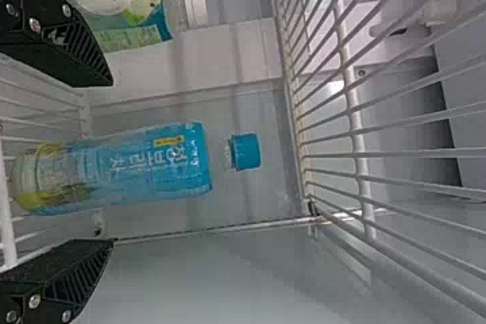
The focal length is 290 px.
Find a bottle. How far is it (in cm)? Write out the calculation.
Pixel: (145, 165)
Endpoints: (13, 182), (208, 157)
Apparent size = √((208 - 13)² + (182 - 157)²) = 197 px
Actual size ≈ 16.0 cm
Depth = focal length · actual size / apparent size = 290 · 16.0 / 197 = 23.6 cm
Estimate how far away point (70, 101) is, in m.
0.378
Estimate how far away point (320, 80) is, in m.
0.397
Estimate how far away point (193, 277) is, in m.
0.234
